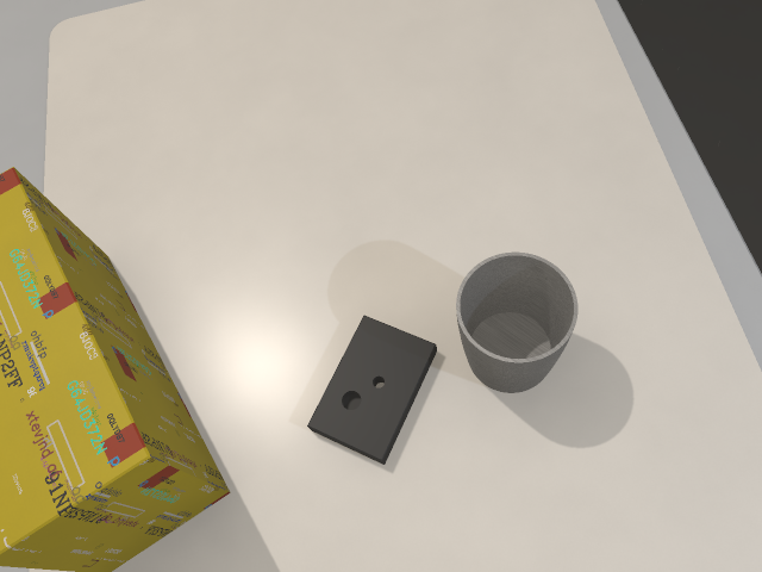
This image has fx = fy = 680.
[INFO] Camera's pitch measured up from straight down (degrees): 26°
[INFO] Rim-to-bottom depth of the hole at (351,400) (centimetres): 0.6 cm
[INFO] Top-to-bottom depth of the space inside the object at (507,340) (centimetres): 5.8 cm
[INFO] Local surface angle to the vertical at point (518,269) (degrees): 2°
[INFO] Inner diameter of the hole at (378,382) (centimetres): 0.6 cm
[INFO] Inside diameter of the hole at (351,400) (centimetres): 1.0 cm
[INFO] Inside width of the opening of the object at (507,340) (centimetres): 4.9 cm
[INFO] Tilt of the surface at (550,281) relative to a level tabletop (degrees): 88°
